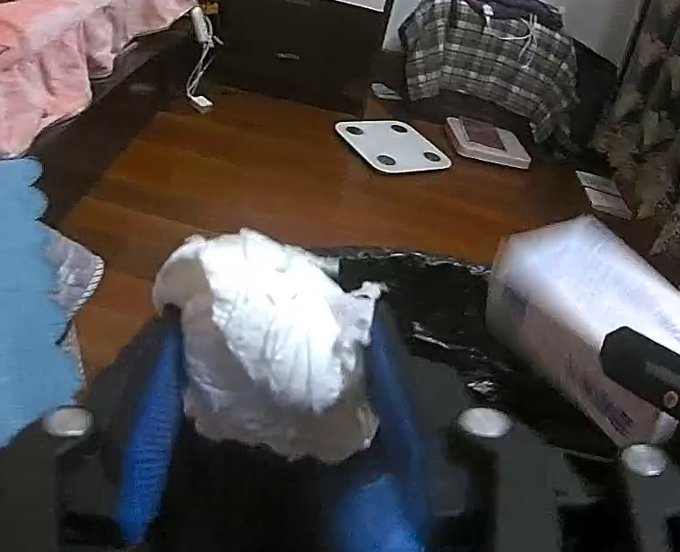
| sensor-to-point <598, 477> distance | 2.9 inches |
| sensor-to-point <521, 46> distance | 67.4 inches |
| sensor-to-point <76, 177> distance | 42.1 inches |
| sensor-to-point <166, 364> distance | 3.8 inches |
